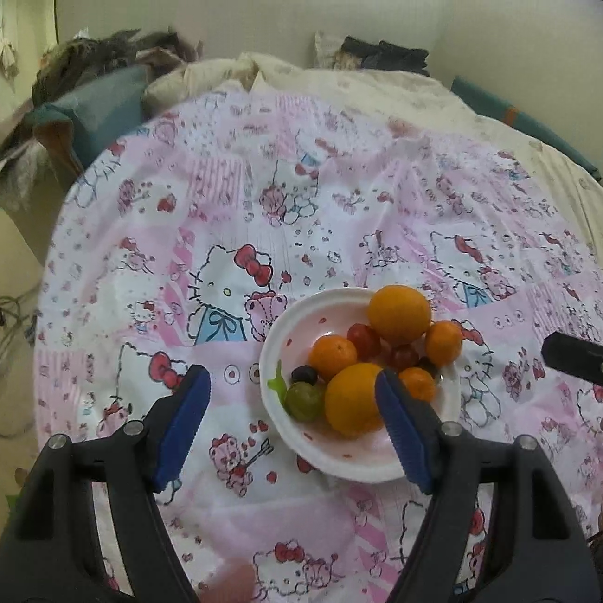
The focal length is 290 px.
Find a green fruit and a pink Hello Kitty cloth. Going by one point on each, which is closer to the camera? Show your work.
Green fruit: pixel (304, 400), depth ≈ 22.0 cm
Pink Hello Kitty cloth: pixel (239, 204), depth ≈ 39.8 cm
Comparison: 22.0 < 39.8
Closer: green fruit
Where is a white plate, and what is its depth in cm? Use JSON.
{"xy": [368, 459], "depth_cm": 20.8}
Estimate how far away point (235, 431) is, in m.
0.211
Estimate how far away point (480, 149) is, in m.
0.648
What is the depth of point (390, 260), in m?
0.354
